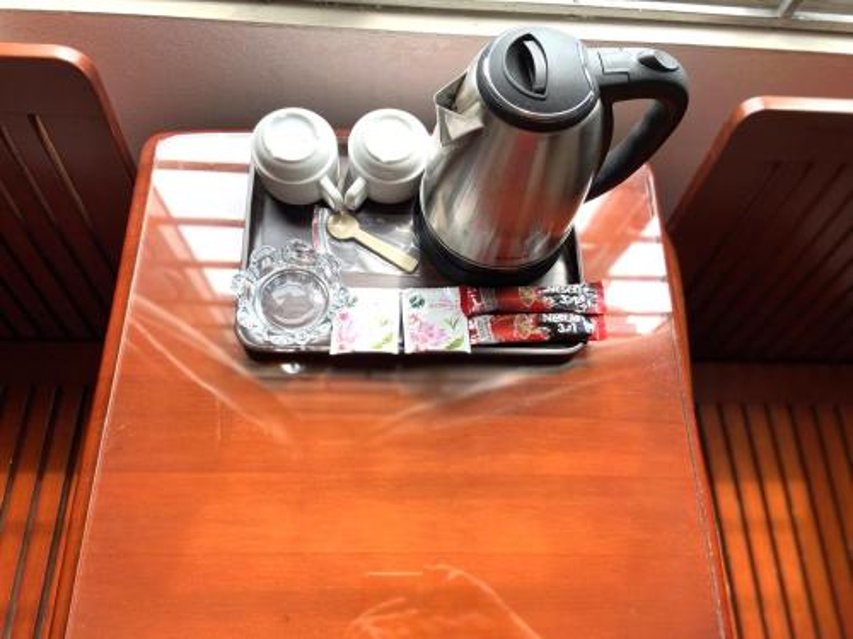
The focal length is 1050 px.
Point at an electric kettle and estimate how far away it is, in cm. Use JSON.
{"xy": [536, 147], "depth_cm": 84.5}
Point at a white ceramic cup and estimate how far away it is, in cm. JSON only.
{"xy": [386, 157], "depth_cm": 98.4}
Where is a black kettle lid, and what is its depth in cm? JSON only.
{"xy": [536, 79], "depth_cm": 82.4}
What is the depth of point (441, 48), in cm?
111.1
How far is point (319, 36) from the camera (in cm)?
109.2
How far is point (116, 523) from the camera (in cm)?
90.7
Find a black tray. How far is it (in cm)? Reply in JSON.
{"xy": [369, 264], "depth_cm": 100.8}
